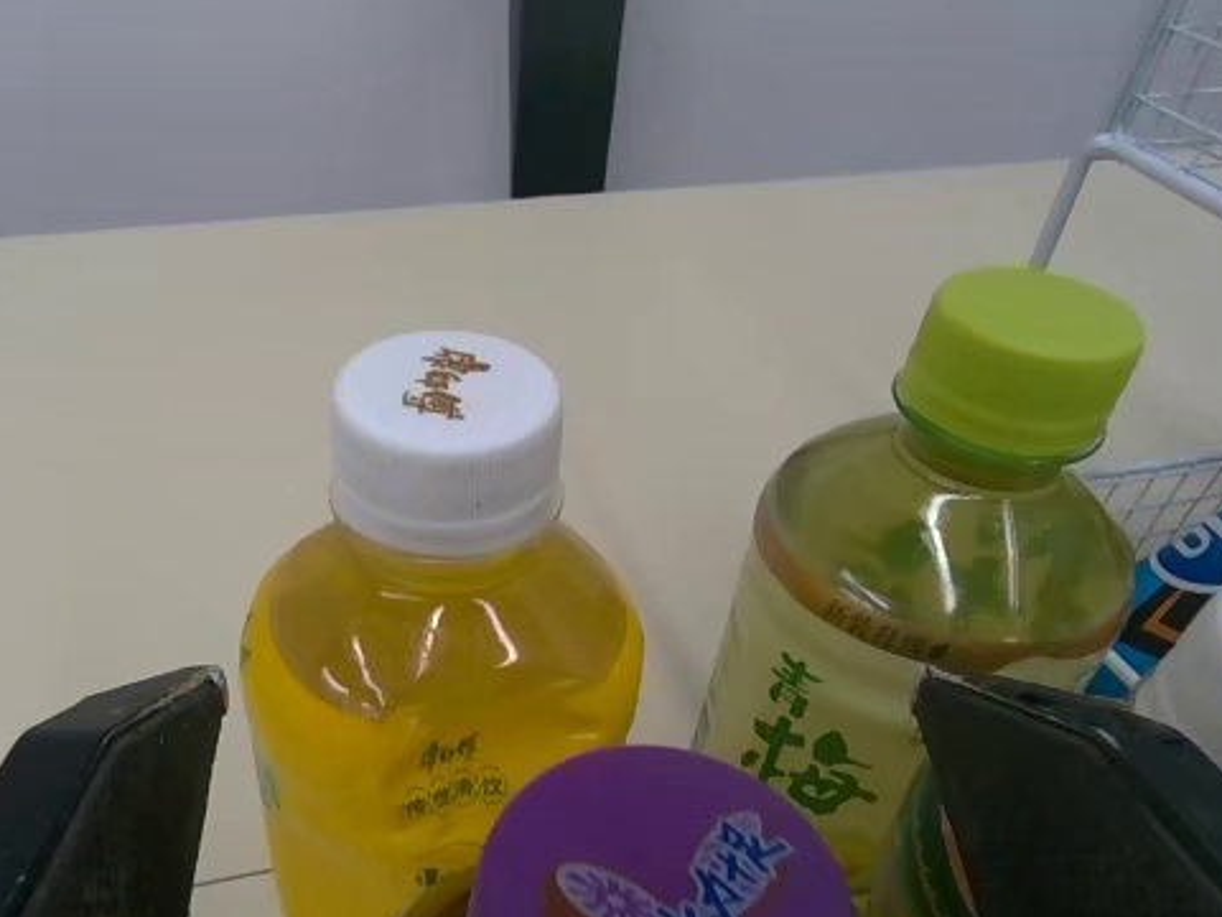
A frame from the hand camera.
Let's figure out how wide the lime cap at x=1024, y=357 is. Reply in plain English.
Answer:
2.8 centimeters
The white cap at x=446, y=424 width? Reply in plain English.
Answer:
Approximately 2.8 centimeters.
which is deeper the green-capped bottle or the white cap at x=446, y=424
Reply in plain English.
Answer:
The green-capped bottle is the farther one.
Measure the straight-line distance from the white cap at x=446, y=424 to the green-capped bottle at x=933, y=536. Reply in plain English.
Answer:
Approximately 8.1 centimeters.
